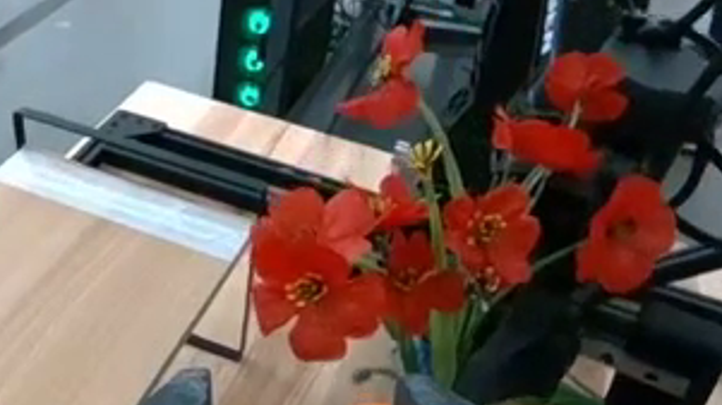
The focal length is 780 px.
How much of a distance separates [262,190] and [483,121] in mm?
254

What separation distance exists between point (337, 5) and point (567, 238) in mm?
2213

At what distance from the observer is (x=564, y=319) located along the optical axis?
1.181 feet

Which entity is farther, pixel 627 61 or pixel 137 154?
pixel 137 154

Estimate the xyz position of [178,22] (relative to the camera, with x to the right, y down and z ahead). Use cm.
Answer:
(-70.7, -69.0, 299.0)

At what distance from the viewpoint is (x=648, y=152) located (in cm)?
40.1

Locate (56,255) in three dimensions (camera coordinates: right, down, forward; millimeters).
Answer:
(-202, 34, 491)

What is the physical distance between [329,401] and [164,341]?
21.6 cm

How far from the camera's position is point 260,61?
7.286 ft

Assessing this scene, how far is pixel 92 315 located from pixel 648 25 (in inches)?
13.79

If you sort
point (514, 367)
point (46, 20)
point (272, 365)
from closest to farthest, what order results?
point (514, 367) < point (272, 365) < point (46, 20)

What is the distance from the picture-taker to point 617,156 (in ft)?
1.24

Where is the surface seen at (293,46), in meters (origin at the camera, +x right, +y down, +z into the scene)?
(-0.188, -0.414, 2.126)

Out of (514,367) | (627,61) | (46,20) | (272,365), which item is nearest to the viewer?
(514,367)

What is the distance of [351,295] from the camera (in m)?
0.20

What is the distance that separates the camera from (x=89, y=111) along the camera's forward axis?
2409mm

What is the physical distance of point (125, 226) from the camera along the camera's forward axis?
0.53 meters

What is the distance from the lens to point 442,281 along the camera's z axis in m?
0.24

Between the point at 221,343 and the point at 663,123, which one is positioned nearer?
the point at 663,123

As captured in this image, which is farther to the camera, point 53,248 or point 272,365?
point 272,365

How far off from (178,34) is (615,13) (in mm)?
2583

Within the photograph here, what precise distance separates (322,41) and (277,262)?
226.1 centimetres

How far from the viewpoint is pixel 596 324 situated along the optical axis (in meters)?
0.37
